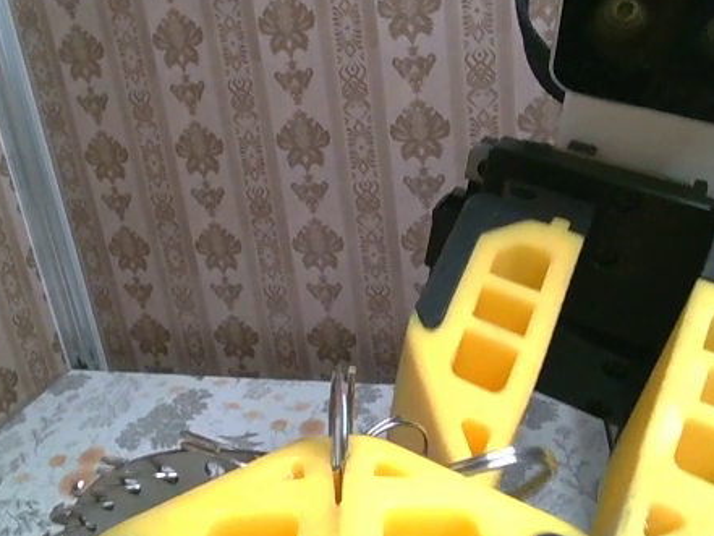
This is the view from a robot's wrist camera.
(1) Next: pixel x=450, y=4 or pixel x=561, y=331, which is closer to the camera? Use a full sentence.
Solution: Looking at pixel x=450, y=4 and pixel x=561, y=331, the camera sits closer to pixel x=561, y=331.
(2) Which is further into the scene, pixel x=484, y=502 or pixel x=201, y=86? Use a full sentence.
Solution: Of pixel x=484, y=502 and pixel x=201, y=86, the camera is farther from pixel x=201, y=86.
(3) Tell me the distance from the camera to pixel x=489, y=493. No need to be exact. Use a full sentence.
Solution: The camera sees pixel x=489, y=493 at a depth of 8 cm.
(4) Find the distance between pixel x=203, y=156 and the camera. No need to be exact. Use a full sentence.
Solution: From where the picture was taken, pixel x=203, y=156 is about 79 cm away.
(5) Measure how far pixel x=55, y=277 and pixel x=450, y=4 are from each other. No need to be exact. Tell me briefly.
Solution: Straight-line distance, pixel x=55, y=277 to pixel x=450, y=4: 66 cm.
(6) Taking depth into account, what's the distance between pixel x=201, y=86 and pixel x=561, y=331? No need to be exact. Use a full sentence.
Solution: The segment joining pixel x=201, y=86 and pixel x=561, y=331 has a length of 68 cm.
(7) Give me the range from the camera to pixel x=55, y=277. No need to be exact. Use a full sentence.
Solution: The distance between the camera and pixel x=55, y=277 comes out to 90 cm.
